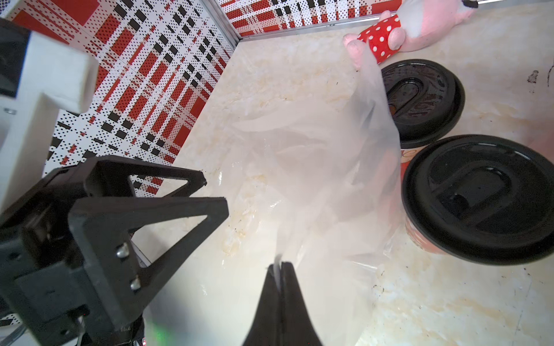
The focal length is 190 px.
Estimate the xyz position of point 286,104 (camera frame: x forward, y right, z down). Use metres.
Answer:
(0.491, 0.021, -0.155)

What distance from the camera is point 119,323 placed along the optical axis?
10.6cm

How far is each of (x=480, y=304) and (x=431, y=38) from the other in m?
0.390

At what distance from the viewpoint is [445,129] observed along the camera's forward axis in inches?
6.43

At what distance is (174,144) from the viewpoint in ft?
2.197

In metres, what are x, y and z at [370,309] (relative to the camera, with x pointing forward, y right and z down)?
(0.274, 0.130, 0.185)

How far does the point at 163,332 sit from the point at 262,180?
0.355m

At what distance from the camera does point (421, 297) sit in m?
0.256

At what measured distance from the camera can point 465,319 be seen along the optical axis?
23.3 cm

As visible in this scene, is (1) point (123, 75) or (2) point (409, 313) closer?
(2) point (409, 313)

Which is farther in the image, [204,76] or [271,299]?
[204,76]

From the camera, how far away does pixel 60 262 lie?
0.297 feet

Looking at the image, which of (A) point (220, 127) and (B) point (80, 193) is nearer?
(B) point (80, 193)

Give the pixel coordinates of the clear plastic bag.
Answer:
[315,179]

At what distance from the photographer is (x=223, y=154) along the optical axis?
52.5 centimetres

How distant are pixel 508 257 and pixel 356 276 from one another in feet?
0.666

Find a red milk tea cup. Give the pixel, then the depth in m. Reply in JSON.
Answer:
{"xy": [479, 197], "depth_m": 0.126}

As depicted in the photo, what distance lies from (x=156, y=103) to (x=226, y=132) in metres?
0.250

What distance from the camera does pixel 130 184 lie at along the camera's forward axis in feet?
0.562
